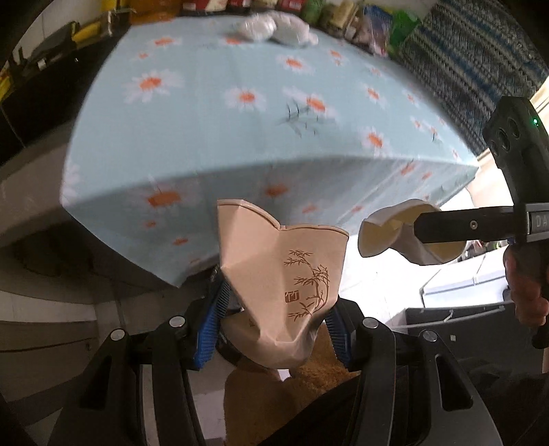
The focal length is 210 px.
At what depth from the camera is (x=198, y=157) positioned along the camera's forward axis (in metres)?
0.13

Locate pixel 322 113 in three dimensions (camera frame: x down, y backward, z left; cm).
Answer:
(-11.9, -19.1, -4.9)

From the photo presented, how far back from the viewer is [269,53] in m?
0.22

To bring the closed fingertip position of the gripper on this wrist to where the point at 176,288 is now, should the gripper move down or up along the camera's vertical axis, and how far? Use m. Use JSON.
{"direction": "down", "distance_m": 0.223}

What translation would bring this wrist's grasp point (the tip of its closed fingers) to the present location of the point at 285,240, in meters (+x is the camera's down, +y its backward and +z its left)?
(-0.029, 0.017, -0.006)

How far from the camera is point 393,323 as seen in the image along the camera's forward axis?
43.94 inches

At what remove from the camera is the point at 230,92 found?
16.6 cm

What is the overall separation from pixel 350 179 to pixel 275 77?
0.15 metres

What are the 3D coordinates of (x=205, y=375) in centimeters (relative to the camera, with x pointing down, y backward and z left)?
(64.5, -73.5, 30.8)

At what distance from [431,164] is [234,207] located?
1.077 ft

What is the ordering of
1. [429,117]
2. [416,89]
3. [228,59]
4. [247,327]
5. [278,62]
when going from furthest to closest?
[416,89], [429,117], [278,62], [228,59], [247,327]

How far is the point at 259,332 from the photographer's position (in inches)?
2.97

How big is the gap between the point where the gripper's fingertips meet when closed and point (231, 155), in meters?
0.09

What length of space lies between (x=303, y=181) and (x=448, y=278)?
1582mm

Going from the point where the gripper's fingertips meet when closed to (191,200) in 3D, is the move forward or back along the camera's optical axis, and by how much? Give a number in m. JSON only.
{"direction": "forward", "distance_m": 0.038}

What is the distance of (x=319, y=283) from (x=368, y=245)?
2.72 inches

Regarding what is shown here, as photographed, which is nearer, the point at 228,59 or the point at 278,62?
the point at 228,59

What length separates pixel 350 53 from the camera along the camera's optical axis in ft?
1.07

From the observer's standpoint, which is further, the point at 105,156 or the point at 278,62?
the point at 278,62

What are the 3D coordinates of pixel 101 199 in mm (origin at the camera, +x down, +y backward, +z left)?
(-21, -111, 122)

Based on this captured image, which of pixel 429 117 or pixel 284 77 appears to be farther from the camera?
pixel 429 117

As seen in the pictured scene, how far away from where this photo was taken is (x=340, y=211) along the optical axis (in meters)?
0.35

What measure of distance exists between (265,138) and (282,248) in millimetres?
95

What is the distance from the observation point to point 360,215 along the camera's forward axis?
437 millimetres

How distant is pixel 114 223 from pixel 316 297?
169 mm

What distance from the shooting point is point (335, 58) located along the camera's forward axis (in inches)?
11.01

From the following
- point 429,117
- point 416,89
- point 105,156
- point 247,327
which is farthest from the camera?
point 416,89
